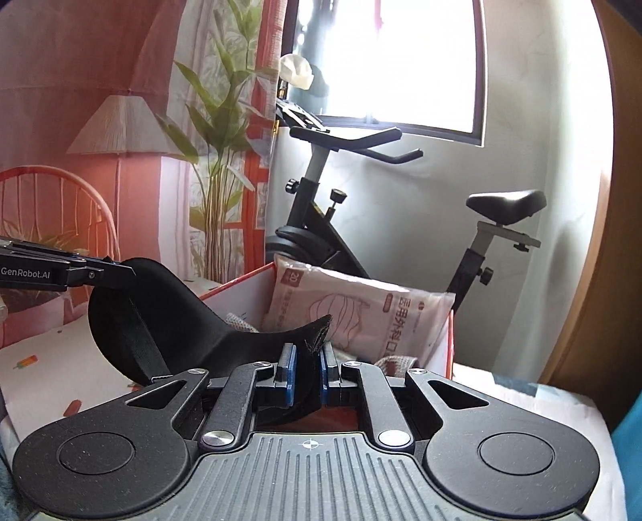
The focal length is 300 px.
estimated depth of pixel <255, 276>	0.475 metres
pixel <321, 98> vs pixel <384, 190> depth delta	0.196 metres
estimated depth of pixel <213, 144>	0.681 metres
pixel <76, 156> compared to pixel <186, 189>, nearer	pixel <76, 156>
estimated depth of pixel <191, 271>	0.751 metres
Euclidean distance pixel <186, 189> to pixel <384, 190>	0.780 metres
